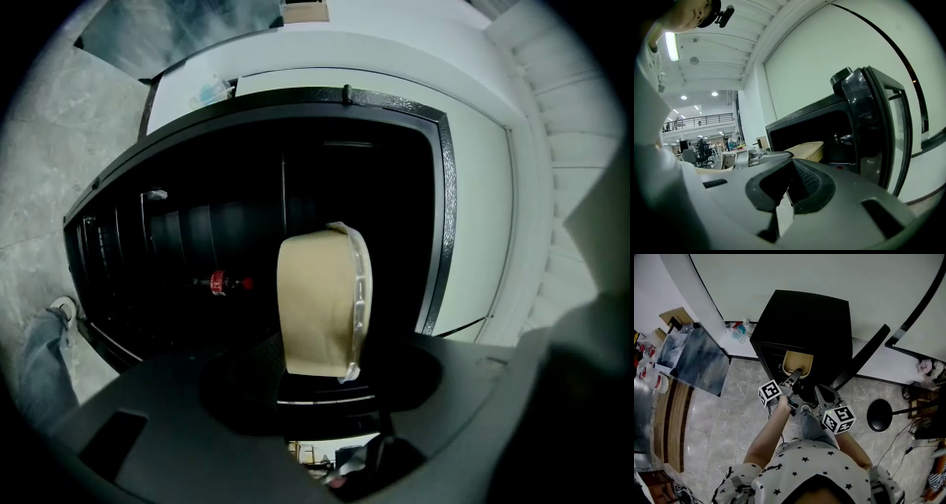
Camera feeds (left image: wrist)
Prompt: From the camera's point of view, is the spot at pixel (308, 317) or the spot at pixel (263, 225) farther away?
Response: the spot at pixel (263, 225)

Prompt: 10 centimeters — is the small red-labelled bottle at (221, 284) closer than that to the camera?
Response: no

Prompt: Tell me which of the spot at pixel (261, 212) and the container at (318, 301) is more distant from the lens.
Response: the spot at pixel (261, 212)

